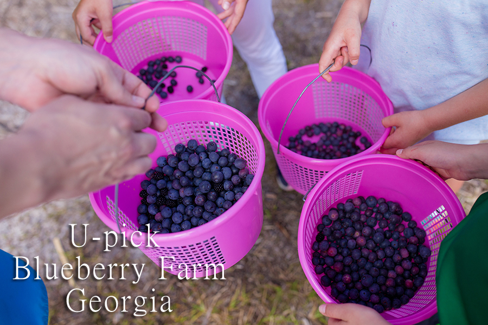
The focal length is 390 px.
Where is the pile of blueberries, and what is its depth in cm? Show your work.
Location: (370, 253)
Endpoints: (322, 221), (419, 287)
Apparent size = sqrt((419 - 322)^2 + (287 - 221)^2) = 117 px
Physical size: about 17.9 cm
Distance = focal length * physical size / apparent size = 390 * 17.9 / 117 = 59.7 cm
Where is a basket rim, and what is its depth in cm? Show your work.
Location: (220, 218)
Endpoints: (126, 235), (256, 128)
Apparent size = sqrt((256 - 126)^2 + (235 - 128)^2) = 168 px
Physical size: about 19.8 cm
Distance = focal length * physical size / apparent size = 390 * 19.8 / 168 = 46.0 cm
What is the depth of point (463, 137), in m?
0.618
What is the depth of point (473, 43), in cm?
52.7
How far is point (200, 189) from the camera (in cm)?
57.5
